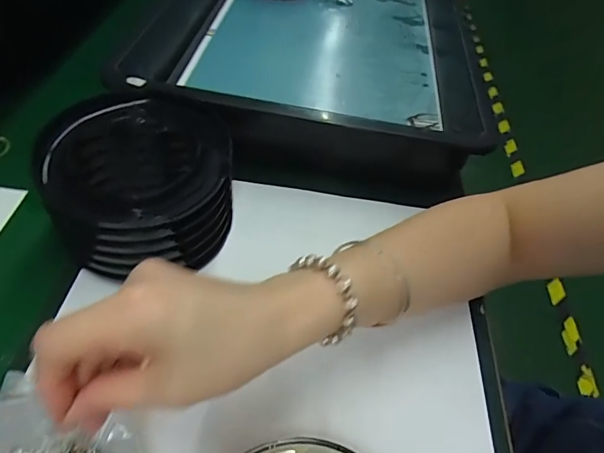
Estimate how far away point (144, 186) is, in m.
0.292
